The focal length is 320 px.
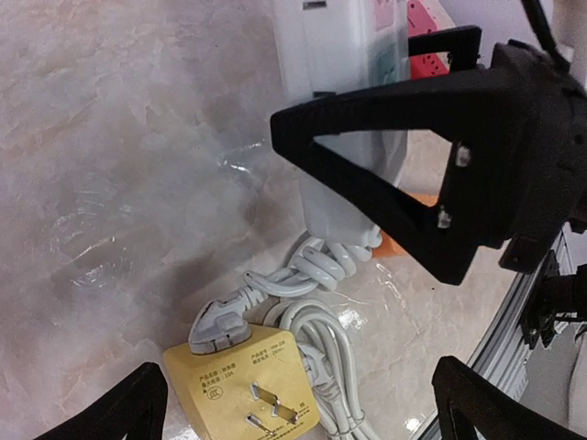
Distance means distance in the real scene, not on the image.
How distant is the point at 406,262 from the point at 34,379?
304 millimetres

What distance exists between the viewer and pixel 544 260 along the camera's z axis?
46.2cm

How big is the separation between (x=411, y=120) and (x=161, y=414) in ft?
0.384

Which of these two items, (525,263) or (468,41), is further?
(468,41)

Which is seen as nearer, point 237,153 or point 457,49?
point 457,49

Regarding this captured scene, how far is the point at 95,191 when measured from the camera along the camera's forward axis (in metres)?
0.174

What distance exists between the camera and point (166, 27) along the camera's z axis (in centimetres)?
21.1

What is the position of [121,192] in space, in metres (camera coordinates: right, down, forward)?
(-0.107, -0.017, 0.182)

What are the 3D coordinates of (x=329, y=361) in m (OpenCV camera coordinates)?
(0.024, 0.097, 0.208)

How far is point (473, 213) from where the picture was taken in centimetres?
7.7

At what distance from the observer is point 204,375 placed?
13.0cm

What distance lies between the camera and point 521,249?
0.270 ft

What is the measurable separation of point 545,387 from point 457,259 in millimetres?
604

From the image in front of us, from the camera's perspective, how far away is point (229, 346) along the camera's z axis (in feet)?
0.486

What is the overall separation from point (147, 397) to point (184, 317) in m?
0.109

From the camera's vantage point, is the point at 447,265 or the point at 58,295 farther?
the point at 58,295

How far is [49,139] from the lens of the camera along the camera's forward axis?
162 mm

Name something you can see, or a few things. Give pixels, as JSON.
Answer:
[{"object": "cord", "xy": [316, 266]}]
